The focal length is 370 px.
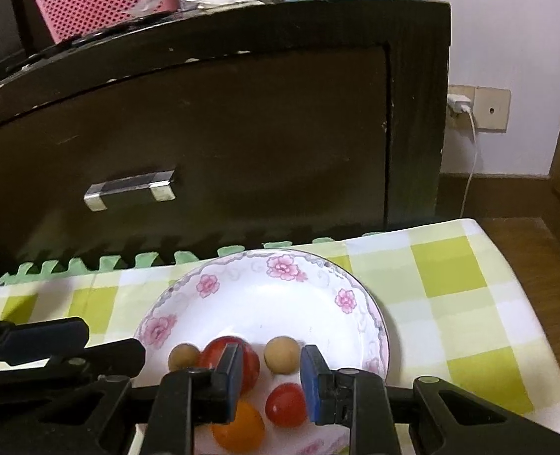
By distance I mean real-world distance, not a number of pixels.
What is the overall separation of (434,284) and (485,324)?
56 mm

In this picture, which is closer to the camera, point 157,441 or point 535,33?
point 157,441

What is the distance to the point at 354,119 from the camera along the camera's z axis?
0.279 metres

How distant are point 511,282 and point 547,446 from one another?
0.266 metres

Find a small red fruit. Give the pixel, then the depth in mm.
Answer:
(286,405), 206 mm

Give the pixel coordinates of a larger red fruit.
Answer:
(250, 367)

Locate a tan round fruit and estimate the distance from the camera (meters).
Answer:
(282, 355), 0.236 meters

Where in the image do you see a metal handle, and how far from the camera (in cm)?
[130, 190], 30.6 cm

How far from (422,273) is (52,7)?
60.1 cm

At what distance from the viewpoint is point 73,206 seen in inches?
13.36

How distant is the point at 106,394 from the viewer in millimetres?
75

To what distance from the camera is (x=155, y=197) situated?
31.1 cm

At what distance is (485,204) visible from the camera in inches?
30.37

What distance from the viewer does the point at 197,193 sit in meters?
0.329

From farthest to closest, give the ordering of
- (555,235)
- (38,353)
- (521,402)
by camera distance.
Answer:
(555,235)
(521,402)
(38,353)

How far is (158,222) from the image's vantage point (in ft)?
1.147

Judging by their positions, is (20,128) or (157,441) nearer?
(157,441)

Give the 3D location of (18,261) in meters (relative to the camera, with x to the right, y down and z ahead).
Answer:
(-0.343, 0.035, 0.395)

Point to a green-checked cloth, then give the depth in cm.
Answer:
[454, 290], 27.8 cm

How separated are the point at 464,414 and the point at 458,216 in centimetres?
82.0

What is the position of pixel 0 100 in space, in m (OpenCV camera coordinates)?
(-0.259, -0.129, 0.259)

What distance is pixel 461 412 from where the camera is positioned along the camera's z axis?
0.073 m

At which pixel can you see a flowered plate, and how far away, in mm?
(316, 280), 285 mm
